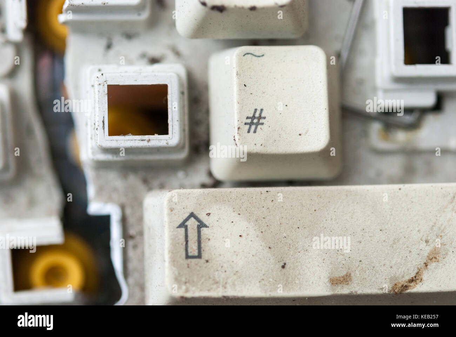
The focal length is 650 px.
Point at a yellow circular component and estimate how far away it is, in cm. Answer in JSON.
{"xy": [57, 266], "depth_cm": 10.6}
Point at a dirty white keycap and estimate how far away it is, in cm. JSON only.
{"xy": [273, 114], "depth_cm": 8.6}
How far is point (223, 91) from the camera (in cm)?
8.9
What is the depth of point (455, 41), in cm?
9.2
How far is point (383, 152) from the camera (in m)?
0.096
